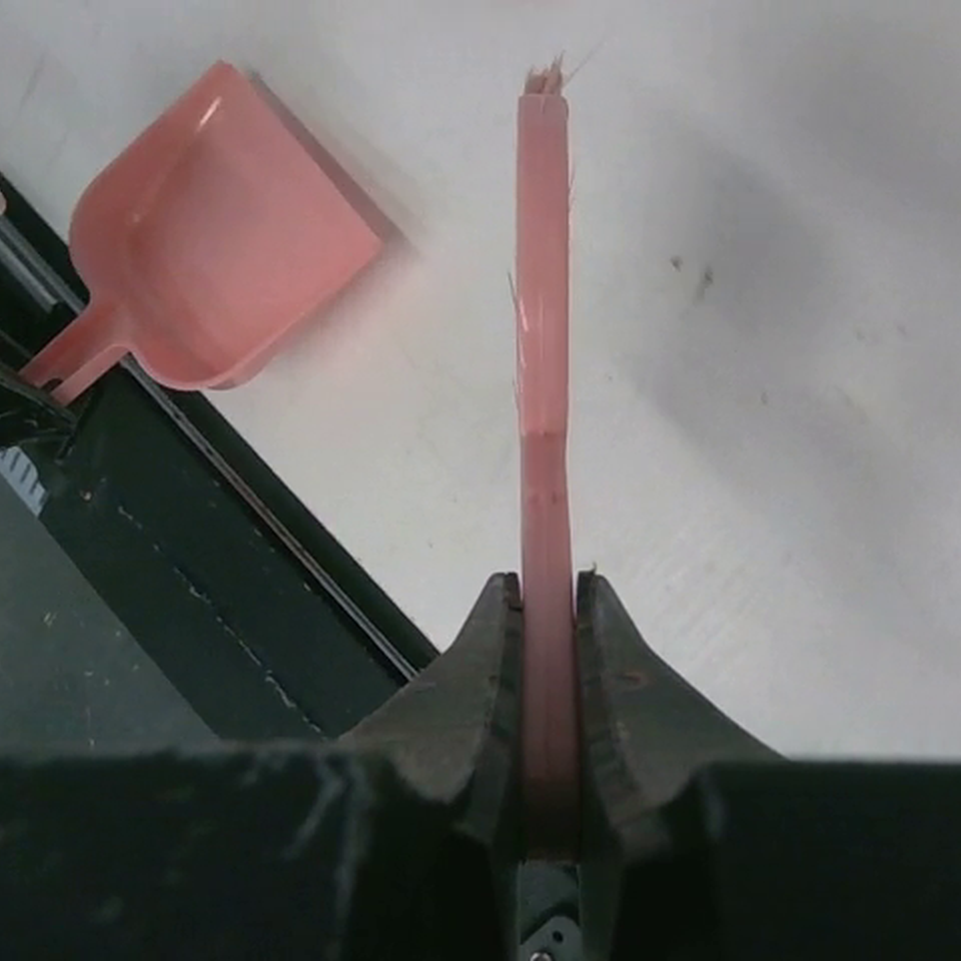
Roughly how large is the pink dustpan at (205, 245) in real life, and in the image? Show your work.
Actual span: about 17.5 cm
Endpoints: (54, 395), (305, 148)
Span in the image = sqrt((305 - 54)^2 + (395 - 148)^2) = 352 px
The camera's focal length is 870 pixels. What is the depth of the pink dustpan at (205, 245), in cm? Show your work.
Distance from the camera = focal length * actual span / span in the image = 870 * 17.5 / 352 = 43.3 cm
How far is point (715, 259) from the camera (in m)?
0.379
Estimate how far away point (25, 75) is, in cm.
52.0
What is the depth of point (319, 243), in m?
0.438
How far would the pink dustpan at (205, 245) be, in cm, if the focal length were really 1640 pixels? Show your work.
Distance from the camera = focal length * actual span / span in the image = 1640 * 17.5 / 352 = 81.5 cm
